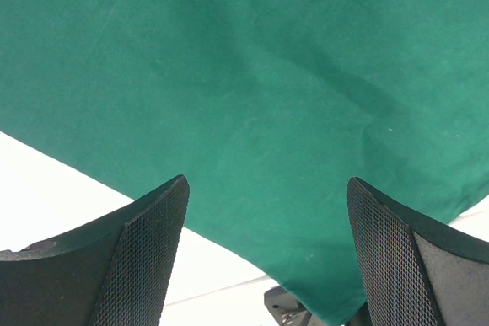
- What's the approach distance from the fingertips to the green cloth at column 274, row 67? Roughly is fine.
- 9 cm
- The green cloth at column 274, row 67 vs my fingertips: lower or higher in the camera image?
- higher
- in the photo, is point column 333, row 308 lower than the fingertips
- yes
